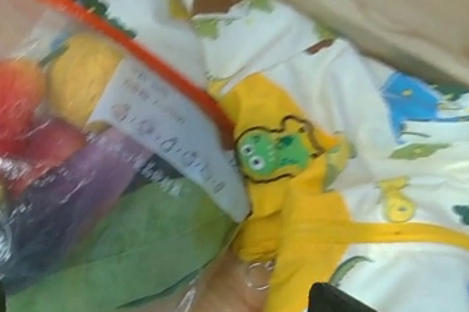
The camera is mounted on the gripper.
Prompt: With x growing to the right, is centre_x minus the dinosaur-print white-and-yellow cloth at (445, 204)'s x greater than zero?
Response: no

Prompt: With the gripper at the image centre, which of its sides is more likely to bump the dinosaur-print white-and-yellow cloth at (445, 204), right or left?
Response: right

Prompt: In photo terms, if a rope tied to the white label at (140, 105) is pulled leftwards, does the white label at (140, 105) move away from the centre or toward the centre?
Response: away from the centre

